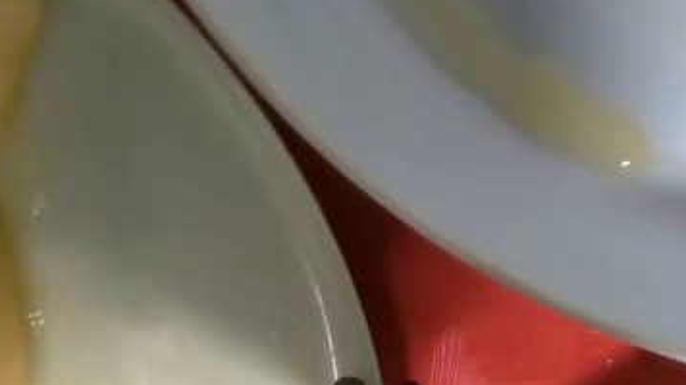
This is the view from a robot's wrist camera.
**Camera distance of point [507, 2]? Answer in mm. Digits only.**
74

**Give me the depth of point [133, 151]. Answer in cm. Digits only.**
9.2

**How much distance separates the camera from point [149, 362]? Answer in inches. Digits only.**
4.1

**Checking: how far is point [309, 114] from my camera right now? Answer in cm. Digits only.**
7.8

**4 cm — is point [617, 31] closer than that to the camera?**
Nope.

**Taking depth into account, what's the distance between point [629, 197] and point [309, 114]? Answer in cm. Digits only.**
4.1

